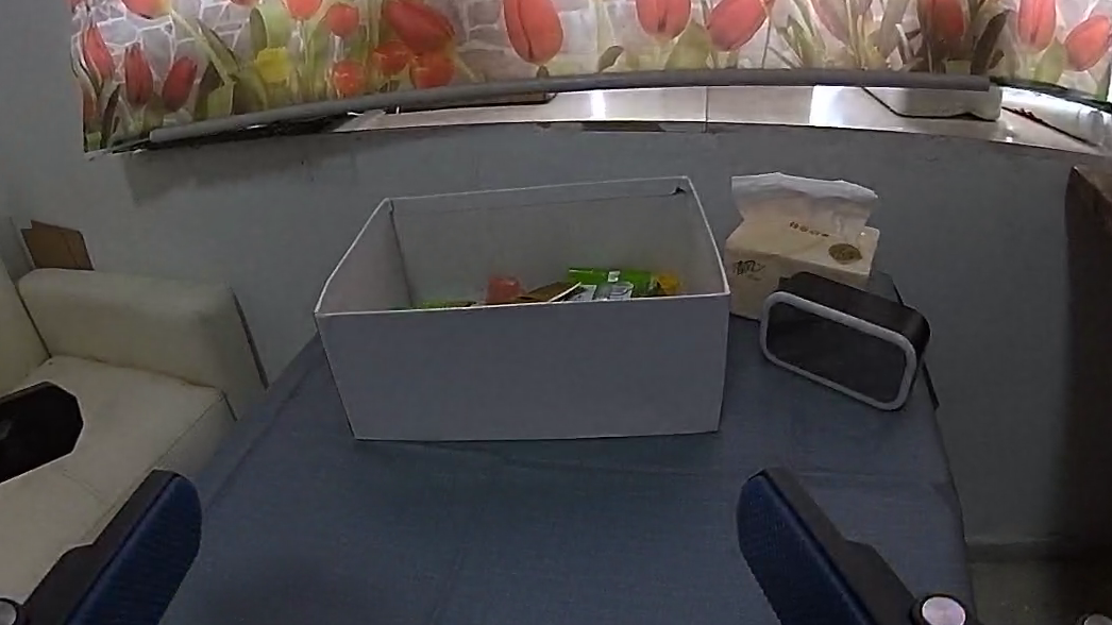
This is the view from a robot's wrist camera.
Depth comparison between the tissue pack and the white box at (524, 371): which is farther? The tissue pack
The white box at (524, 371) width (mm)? 279 millimeters
